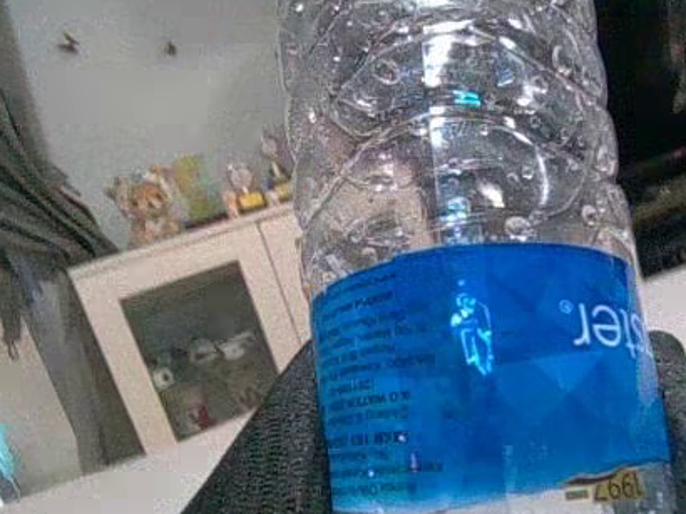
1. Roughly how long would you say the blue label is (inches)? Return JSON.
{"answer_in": 1.5}
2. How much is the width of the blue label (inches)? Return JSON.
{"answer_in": 1.0}
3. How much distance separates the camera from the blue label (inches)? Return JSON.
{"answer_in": 2.7}
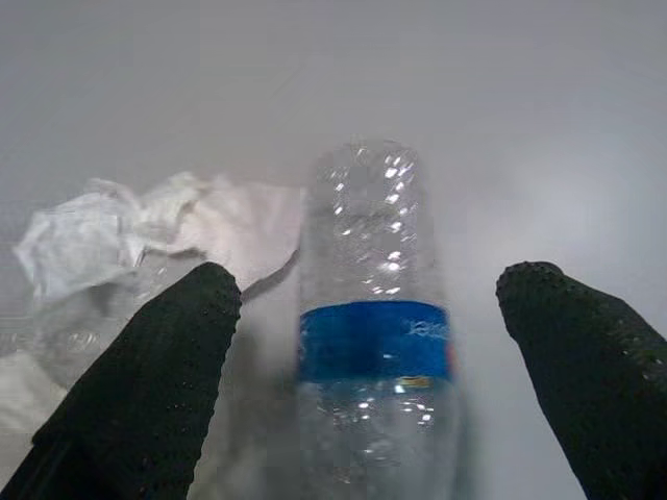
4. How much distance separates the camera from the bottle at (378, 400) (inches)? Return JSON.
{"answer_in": 5.3}
